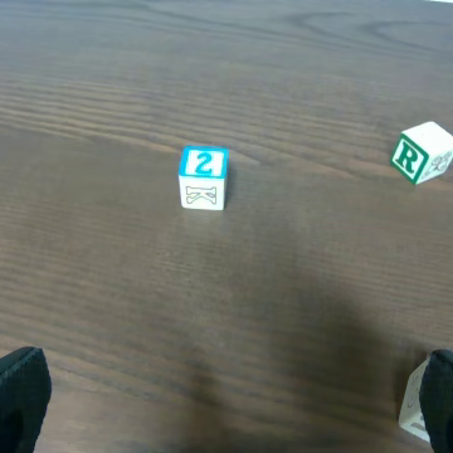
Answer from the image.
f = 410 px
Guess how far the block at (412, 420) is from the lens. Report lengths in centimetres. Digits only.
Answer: 18.9
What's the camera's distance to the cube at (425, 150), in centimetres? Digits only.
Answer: 28.1
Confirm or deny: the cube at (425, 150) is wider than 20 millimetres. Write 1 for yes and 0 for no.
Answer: 1
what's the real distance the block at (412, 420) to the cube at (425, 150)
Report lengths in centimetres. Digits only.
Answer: 17.7
